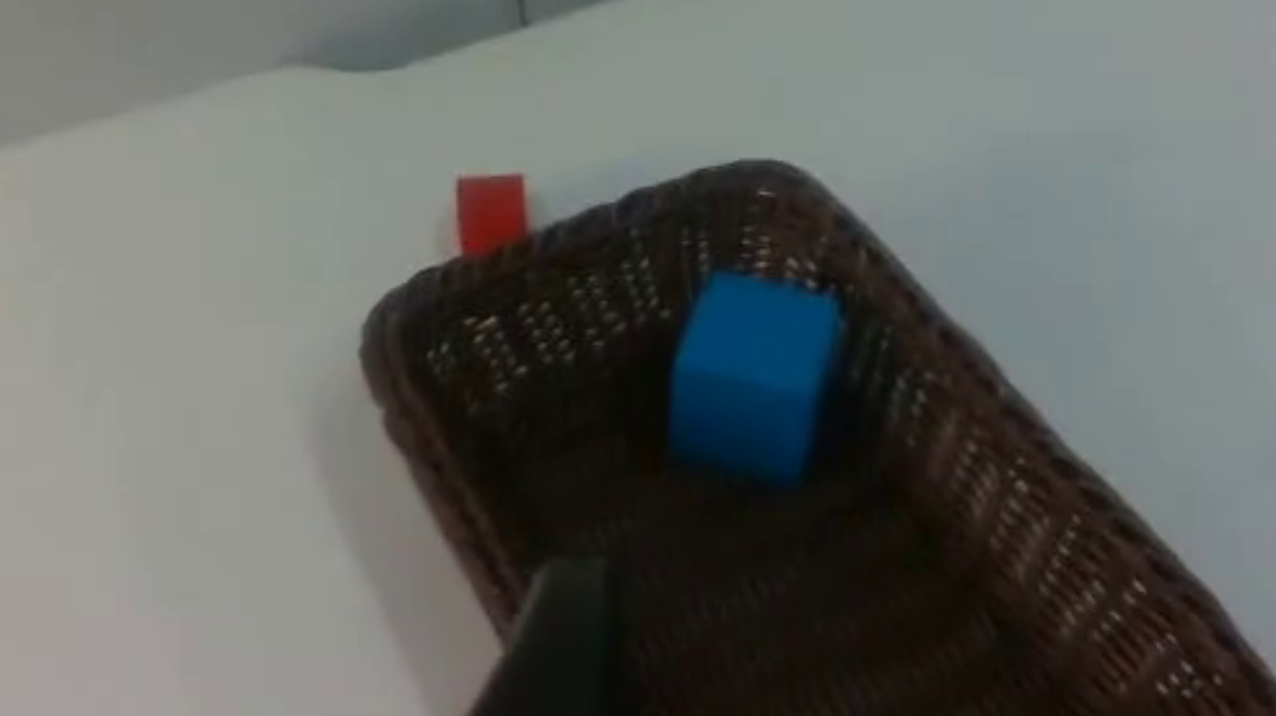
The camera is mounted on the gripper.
Wider than 1 in? I mean the large block.
yes

What's the distance to the large block from the camera position in inches? Leave out the unit.
21.5

From this vantage point, how far off is the basket in inches? Leave out the unit.
21.1

